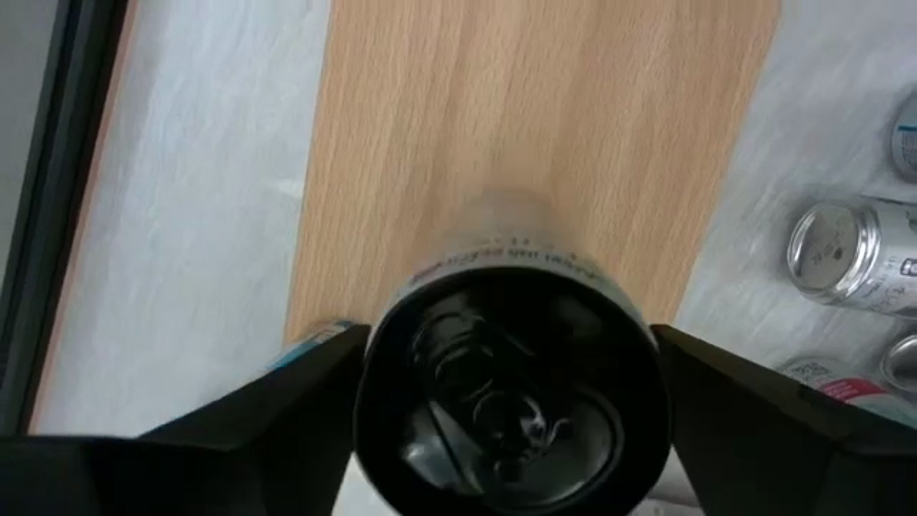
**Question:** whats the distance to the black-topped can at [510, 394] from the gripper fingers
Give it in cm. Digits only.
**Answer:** 3.1

